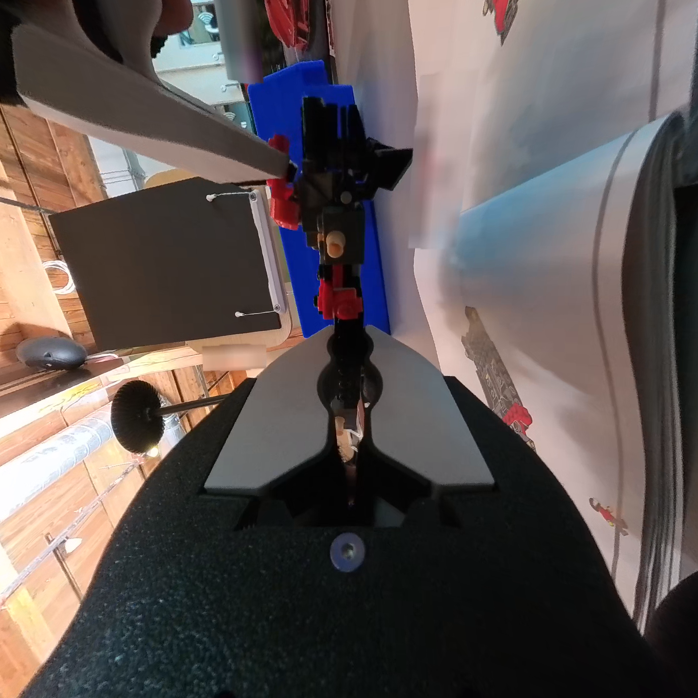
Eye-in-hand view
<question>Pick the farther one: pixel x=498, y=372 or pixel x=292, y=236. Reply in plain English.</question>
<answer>Pixel x=292, y=236 is deeper.</answer>
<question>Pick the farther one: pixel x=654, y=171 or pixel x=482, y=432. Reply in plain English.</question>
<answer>Pixel x=482, y=432 is deeper.</answer>
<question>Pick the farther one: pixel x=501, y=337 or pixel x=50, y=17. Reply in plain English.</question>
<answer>Pixel x=501, y=337 is deeper.</answer>
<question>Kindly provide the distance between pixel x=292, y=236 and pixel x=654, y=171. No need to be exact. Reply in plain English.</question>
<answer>Roughly 29 cm in a straight line.</answer>
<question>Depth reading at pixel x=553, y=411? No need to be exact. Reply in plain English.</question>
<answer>10 cm, roughly.</answer>
